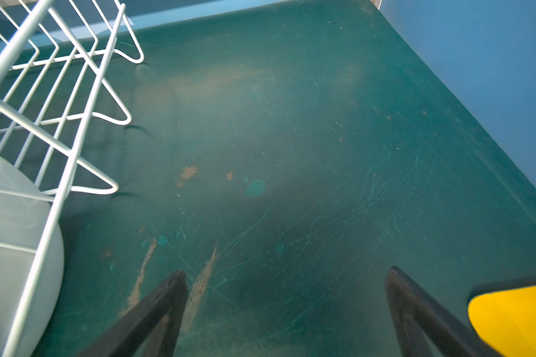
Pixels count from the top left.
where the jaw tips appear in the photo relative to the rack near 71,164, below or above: Below.
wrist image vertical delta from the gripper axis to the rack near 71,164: Up 2.7 centimeters.
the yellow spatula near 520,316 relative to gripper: Right 15.3 centimeters, down 5.2 centimeters and forward 1.0 centimeters.
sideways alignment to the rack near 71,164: Left 13.5 centimeters.
